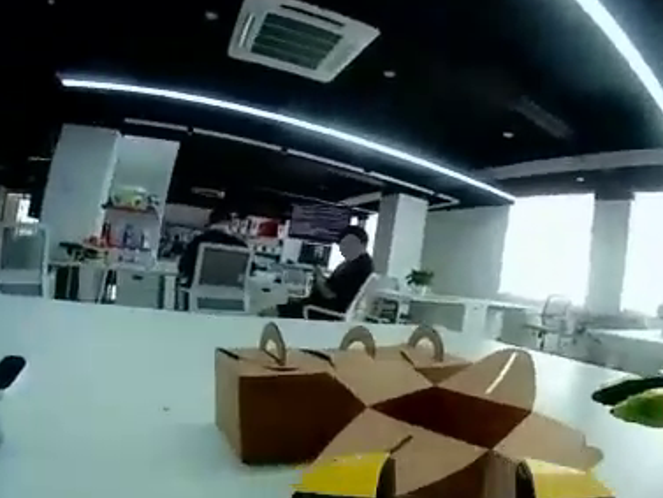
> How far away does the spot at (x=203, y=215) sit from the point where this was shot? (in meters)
Depth: 5.71 m.
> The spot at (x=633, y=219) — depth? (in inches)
I'd estimate 134 in.
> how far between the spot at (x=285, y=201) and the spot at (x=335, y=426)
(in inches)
They're about 236 in apart.
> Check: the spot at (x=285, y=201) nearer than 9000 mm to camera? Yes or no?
yes
